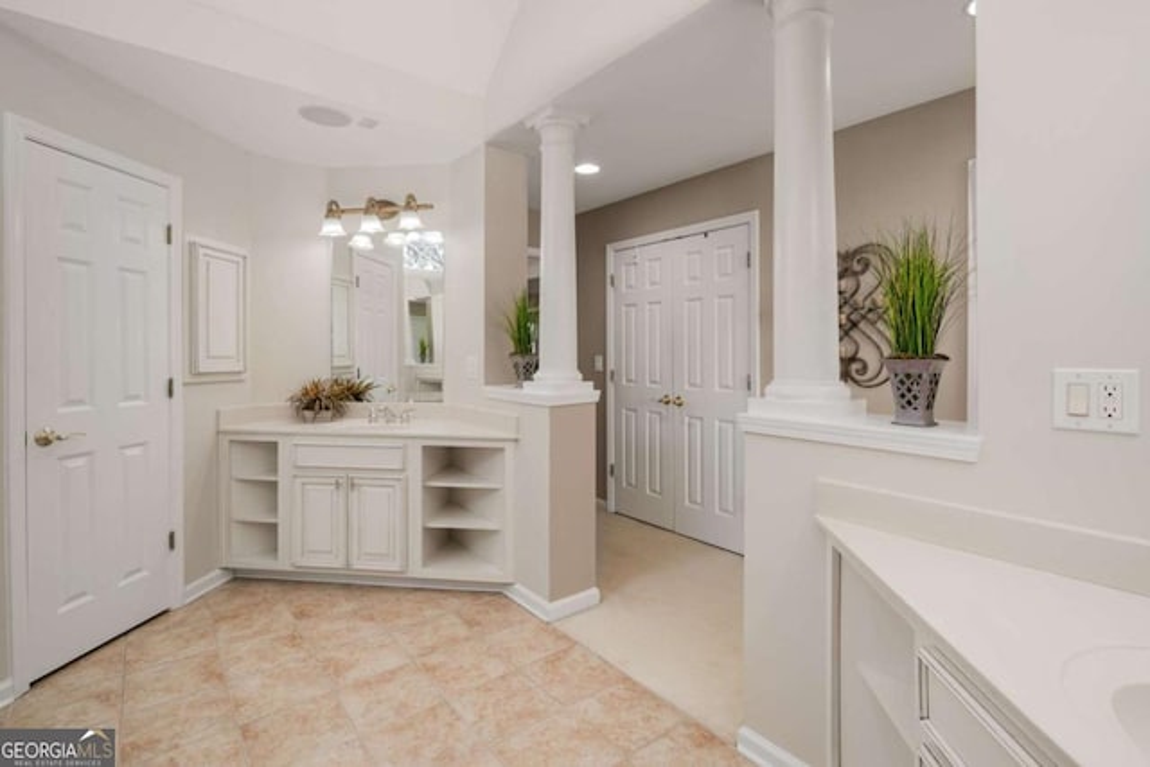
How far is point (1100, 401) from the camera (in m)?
1.077
